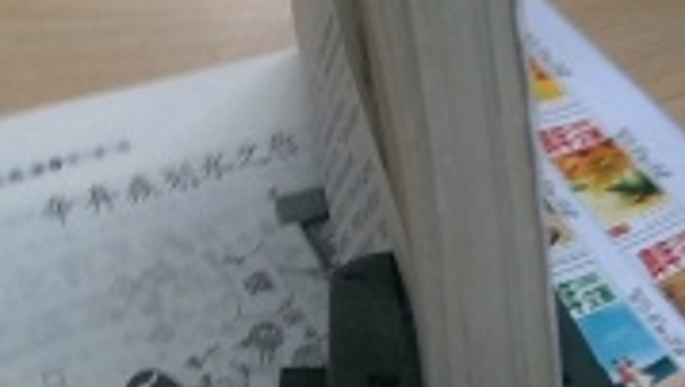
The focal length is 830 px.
1. distance from camera to the surface at (139, 170)?
A. 17.0 cm
B. 68.6 cm
C. 34.2 cm
A
2. What is the distance between the camera and the surface at (484, 193)?
A. 6.9 cm
B. 3.6 cm
A
3. Judging from the image, how far is the surface at (151, 250) from the open white page located at (109, 335) (centimeters)?
2.0 cm
4. Range to the open white page located at (109, 335)?
A. 14.6 cm
B. 29.4 cm
A
5. Which of the surface at (193, 212) and the surface at (583, 9) is at the front, depth-wise?
A. the surface at (193, 212)
B. the surface at (583, 9)
A
6. Estimate depth: the surface at (151, 250).
A. 22.8 cm
B. 15.8 cm
B
7. What's the distance to the surface at (595, 227) from the camera position?
A. 17.8 cm
B. 9.9 cm
C. 5.5 cm
D. 3.1 cm
A
8. Tell me how far into the scene the surface at (239, 197) sits, measured from the camera.
A. 9.9 cm
B. 17.1 cm
C. 5.7 cm
B
